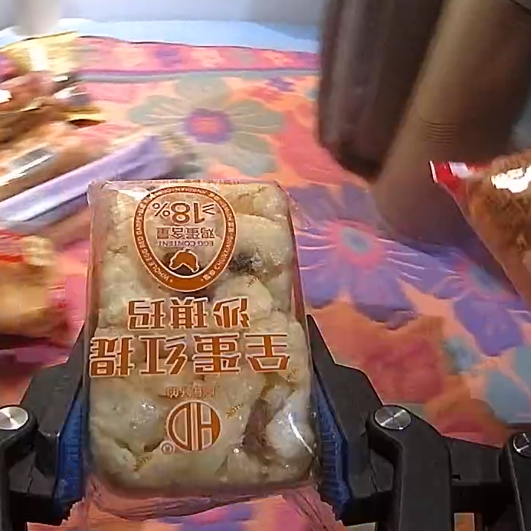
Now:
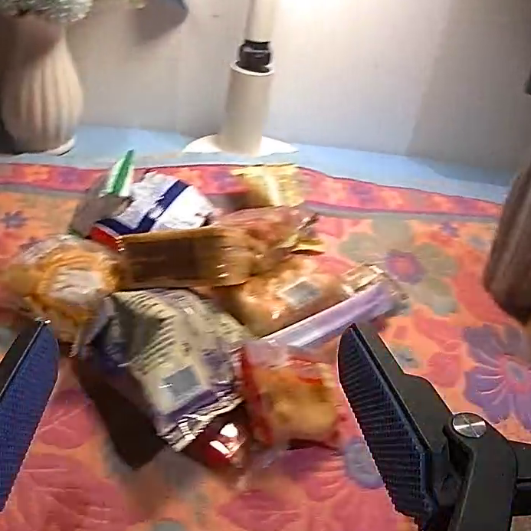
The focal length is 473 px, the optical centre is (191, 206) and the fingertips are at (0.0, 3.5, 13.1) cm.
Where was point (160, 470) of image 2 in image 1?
out of view
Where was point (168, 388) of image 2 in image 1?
out of view
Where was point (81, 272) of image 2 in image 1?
out of view
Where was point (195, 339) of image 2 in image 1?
out of view
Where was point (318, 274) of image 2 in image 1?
[66, 139]
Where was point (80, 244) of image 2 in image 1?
out of view
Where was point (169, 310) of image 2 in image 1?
out of view
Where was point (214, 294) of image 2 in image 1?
out of view
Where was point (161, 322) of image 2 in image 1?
out of view
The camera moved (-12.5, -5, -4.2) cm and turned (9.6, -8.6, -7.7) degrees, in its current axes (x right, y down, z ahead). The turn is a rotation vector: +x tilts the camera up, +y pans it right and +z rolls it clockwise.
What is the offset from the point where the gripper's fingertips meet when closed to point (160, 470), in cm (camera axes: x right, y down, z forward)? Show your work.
In image 1: out of view, so can't triangulate
Estimated depth ≈ 23.2 cm
Right of the camera ≈ -1.7 cm
Down from the camera ≈ 14.6 cm
Offset = (right, down, depth) - fingertips = (-1.7, 14.6, 23.2) - (0.0, 3.5, 13.1) = (-1.7, 11.1, 10.1) cm
Between the fingers? no
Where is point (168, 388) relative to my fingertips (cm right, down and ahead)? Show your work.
In image 1: out of view, so can't triangulate
Estimated depth ≈ 22.8 cm
Right of the camera ≈ -1.2 cm
Down from the camera ≈ 9.2 cm
Offset = (right, down, depth) - fingertips = (-1.2, 9.2, 22.8) - (0.0, 3.5, 13.1) = (-1.2, 5.7, 9.7) cm
Between the fingers? no
